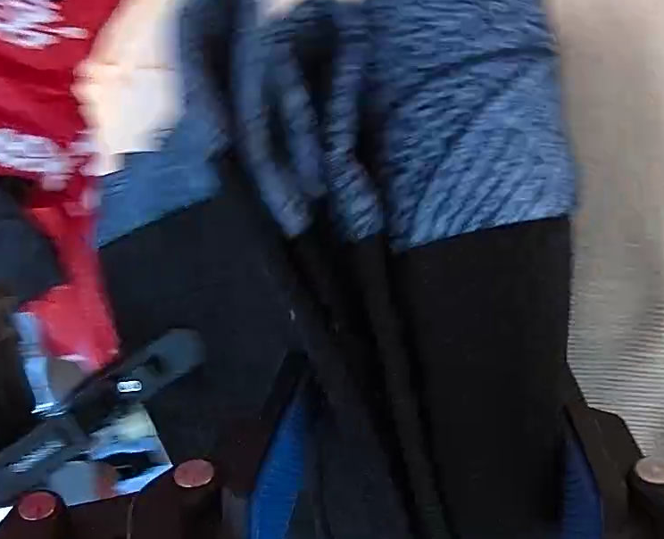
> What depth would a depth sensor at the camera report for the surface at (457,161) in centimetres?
8.2 cm
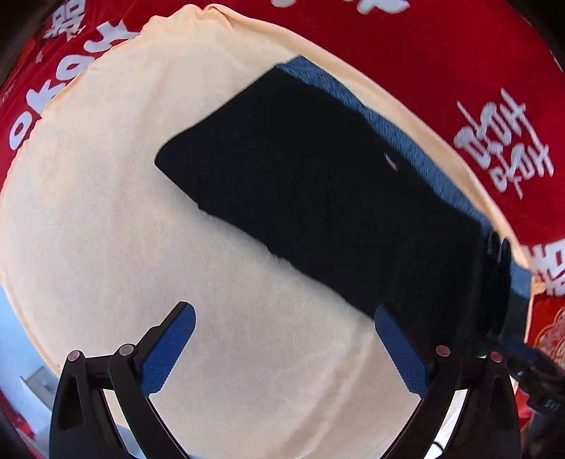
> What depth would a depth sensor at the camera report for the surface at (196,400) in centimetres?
15.6 cm
